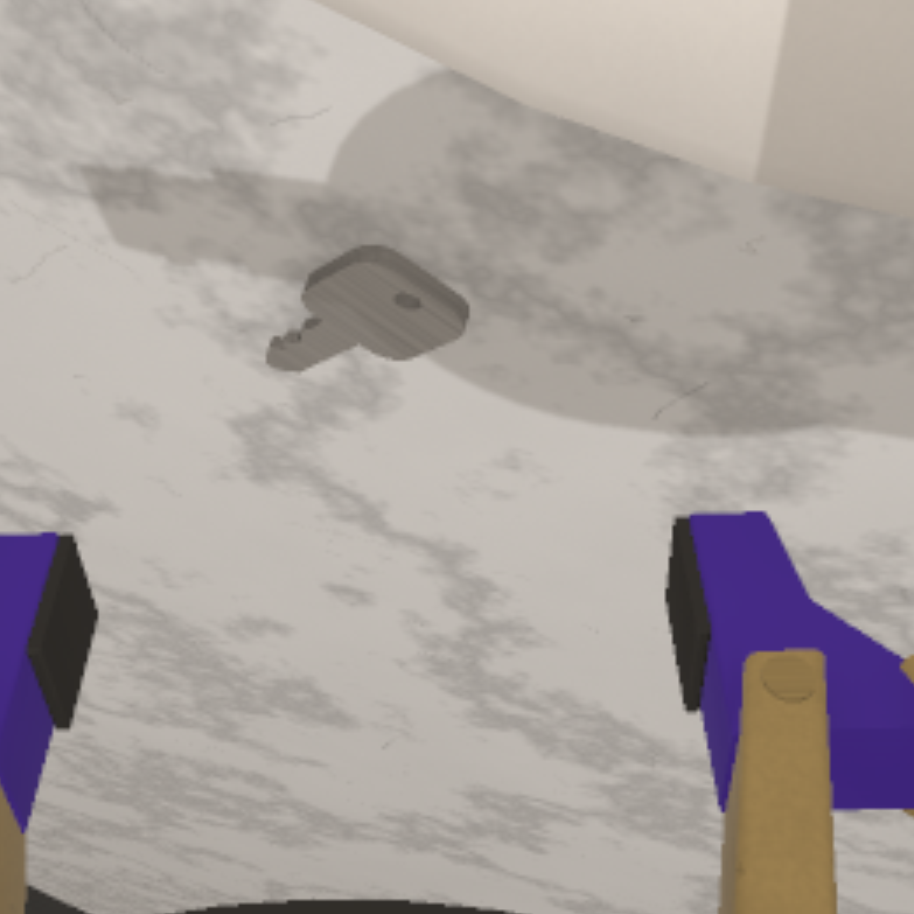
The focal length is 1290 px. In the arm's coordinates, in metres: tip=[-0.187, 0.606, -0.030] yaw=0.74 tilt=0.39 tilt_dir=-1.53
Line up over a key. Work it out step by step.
Key: pixel (369, 309)
Spot straight below the gripper: (482, 210)
Gap right in the image ≈ -0.016 m
Gap up in the image ≈ -0.023 m
Image right, in the arm's axes = (cos(yaw), sin(yaw)) = (cos(0.74), sin(0.74)) = (0.738, 0.674)
Image up, in the arm's axes = (-sin(yaw), cos(yaw)) = (-0.674, 0.738)
Move = gap right · image right + gap up · image up = -0.016 · (0.738, 0.674) + (-0.023) · (-0.674, 0.738) = (0.004, -0.028) m
Goal = tip + move = (-0.187, 0.606) + (0.004, -0.028) = (-0.183, 0.578) m
Length of the move = √(0.004² + (-0.028)²) = 0.028 m
Lined up to begin with (within 0.02 m)? 0.028 ≥ 0.02, so no
